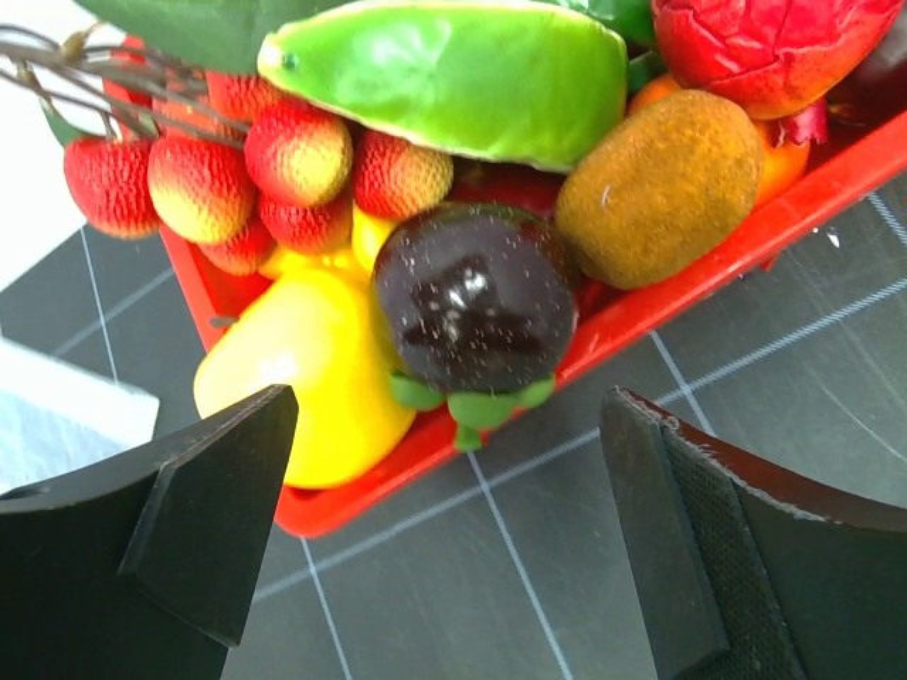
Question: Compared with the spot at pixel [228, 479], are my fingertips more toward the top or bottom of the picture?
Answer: top

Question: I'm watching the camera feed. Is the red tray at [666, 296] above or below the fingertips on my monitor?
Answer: above

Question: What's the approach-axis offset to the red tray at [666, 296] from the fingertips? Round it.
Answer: 4 centimetres

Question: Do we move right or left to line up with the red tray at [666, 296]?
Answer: right

